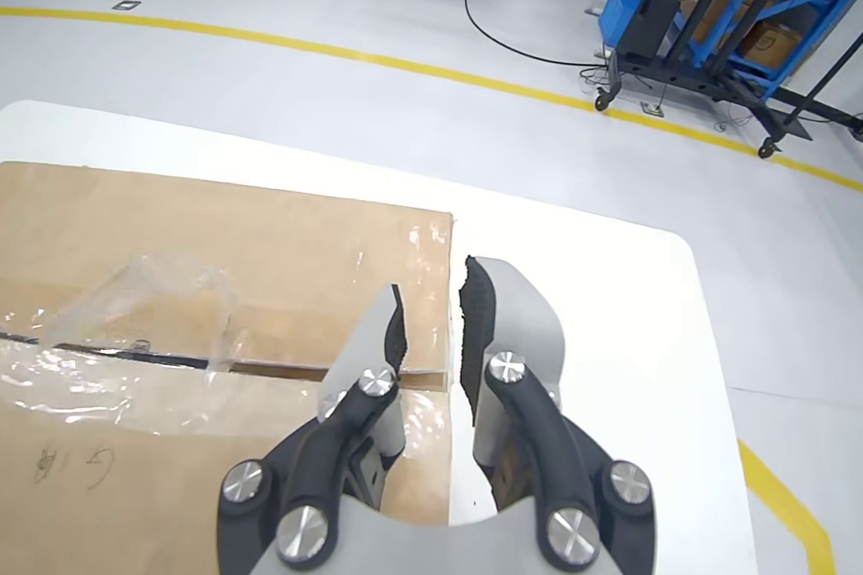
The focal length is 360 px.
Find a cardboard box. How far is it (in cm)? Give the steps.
Location: (769, 44)
Endpoints: (758, 63), (781, 24)
Span in pixels = √((781 − 758)² + (63 − 24)²) = 45 px
Real span ≈ 24.0 cm
Distance = focal length × real span ÷ span in pixels = 360 × 24.0 ÷ 45 = 192.0 cm
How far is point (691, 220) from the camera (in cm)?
153.9
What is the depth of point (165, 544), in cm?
14.0
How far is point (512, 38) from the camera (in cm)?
220.1
